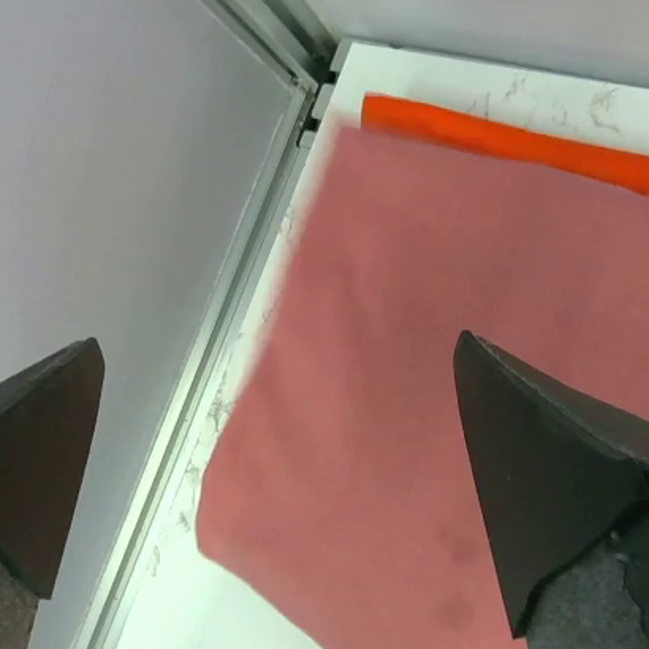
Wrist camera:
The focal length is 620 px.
Should the end effector go left or right so it's aligned with the pink cloth at pixel [339, 507]? Answer: right
